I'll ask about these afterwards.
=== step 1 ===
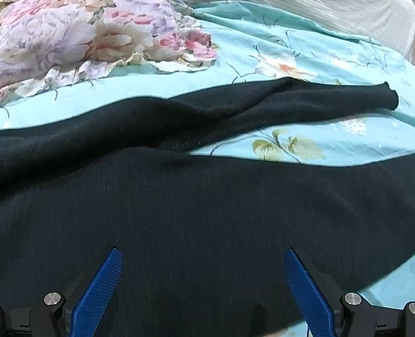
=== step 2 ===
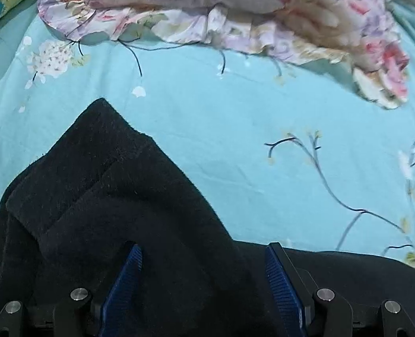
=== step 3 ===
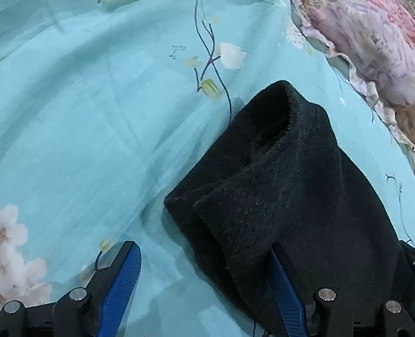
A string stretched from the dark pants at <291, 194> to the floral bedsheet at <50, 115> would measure 135 mm.
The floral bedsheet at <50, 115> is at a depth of 106 mm.
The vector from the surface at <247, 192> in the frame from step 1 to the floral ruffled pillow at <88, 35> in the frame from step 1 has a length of 331 mm.
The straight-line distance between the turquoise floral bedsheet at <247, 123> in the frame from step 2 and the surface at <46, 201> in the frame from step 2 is 159 mm.
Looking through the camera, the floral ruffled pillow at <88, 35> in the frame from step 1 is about 305 mm away.
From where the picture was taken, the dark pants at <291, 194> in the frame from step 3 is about 125 mm away.
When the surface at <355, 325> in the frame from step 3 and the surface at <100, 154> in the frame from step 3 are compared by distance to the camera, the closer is the surface at <355, 325> in the frame from step 3.
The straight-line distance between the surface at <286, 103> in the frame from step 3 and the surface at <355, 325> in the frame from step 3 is 127 mm.
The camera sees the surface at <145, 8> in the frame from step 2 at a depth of 211 mm.
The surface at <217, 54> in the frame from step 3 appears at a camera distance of 180 mm.
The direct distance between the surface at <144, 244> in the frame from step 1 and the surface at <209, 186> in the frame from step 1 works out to 70 mm.
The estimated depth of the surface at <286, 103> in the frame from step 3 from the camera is 145 mm.
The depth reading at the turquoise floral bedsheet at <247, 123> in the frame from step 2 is 200 mm.
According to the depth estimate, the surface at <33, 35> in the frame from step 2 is 174 mm from the camera.
